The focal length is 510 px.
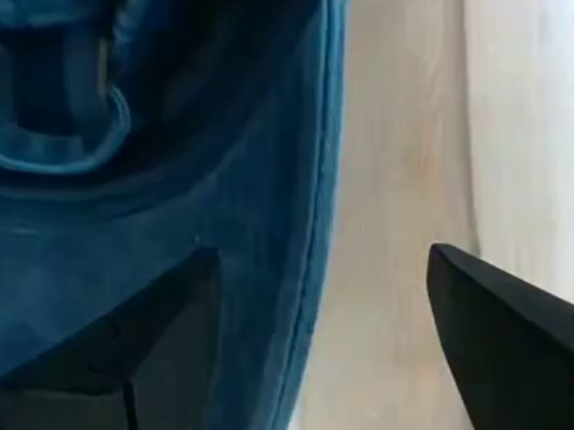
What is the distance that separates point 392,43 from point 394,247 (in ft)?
0.21

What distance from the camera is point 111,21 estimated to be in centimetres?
13.3

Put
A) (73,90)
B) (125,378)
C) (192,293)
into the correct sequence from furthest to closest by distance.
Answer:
(73,90) > (192,293) > (125,378)

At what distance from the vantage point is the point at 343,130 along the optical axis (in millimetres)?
162

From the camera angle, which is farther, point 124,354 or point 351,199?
point 351,199

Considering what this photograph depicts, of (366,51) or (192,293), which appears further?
(366,51)

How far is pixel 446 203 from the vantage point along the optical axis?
0.17 metres

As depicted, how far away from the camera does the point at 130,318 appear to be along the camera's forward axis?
0.07m

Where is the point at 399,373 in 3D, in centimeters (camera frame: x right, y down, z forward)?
(3.6, 5.1, 16.7)

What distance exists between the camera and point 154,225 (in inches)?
5.88

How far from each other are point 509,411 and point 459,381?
1.7 centimetres

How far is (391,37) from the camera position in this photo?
0.16 m

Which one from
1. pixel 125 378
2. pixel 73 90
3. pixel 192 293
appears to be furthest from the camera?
pixel 73 90

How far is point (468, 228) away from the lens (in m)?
0.17

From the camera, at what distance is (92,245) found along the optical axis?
15.1 centimetres

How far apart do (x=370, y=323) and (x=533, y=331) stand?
0.10 meters

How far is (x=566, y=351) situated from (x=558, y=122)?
0.408ft

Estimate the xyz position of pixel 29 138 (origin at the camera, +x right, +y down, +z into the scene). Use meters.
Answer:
(-0.071, -0.021, 0.140)

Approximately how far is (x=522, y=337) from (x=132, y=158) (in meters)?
0.11

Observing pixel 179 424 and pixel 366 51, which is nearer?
pixel 179 424

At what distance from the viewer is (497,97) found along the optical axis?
16.5 centimetres

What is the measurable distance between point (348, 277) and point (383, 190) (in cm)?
3.0

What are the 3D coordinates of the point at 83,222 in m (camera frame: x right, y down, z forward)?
(-0.059, 0.002, 0.149)
